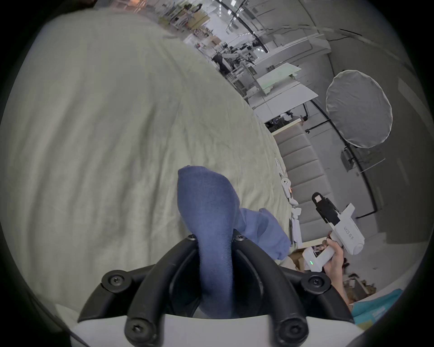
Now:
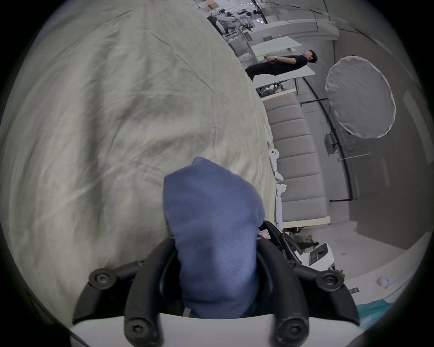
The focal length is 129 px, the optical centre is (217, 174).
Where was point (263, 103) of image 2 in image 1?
[274, 137]
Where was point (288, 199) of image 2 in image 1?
[305, 221]
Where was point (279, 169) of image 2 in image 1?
[293, 196]
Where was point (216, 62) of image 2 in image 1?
[233, 126]
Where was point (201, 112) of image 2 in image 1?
[231, 169]
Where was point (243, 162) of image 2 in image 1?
[256, 193]
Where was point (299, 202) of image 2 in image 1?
[315, 222]
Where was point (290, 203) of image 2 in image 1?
[307, 224]
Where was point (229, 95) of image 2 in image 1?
[244, 149]
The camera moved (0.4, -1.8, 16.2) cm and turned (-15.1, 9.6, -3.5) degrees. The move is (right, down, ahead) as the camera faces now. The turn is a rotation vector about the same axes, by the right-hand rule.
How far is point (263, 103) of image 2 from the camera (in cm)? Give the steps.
In image 1: (274, 137)
Lens distortion: too large to triangulate
Depth by eye ≈ 106.5 cm
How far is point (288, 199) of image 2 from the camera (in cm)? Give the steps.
In image 1: (305, 221)
Lens distortion: too large to triangulate
Depth by eye ≈ 84.6 cm
